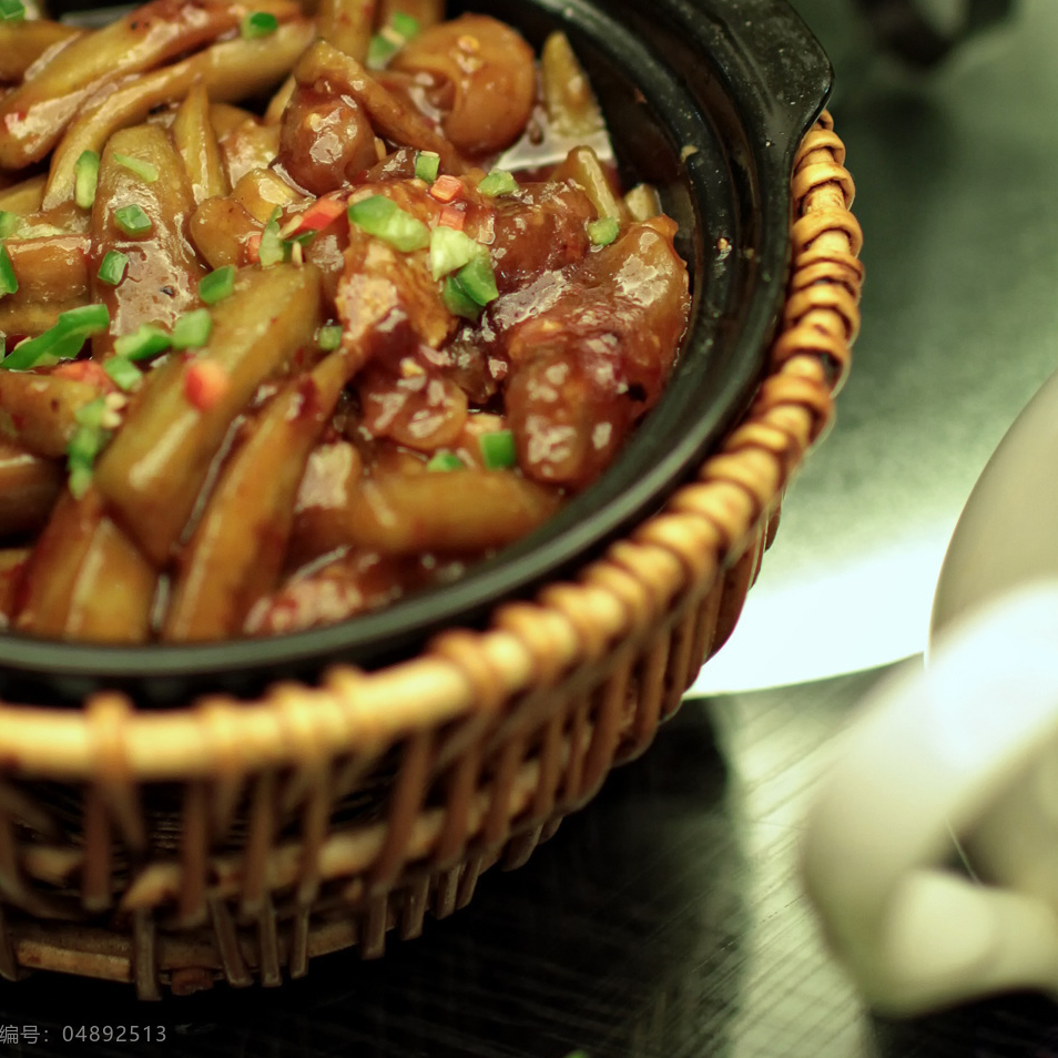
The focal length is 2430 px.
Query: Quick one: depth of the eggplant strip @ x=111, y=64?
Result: 44.3 centimeters from the camera.
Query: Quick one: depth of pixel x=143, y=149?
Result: 42.3 centimeters from the camera.
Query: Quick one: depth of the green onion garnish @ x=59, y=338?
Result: 39.5 centimeters from the camera.
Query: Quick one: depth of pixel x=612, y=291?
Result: 39.9 centimeters from the camera.
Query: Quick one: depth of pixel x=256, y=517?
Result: 36.2 centimeters from the camera.
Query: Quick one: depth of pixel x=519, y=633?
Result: 33.6 centimeters from the camera.
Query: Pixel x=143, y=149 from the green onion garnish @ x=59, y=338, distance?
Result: About 4.4 centimeters, straight-line.
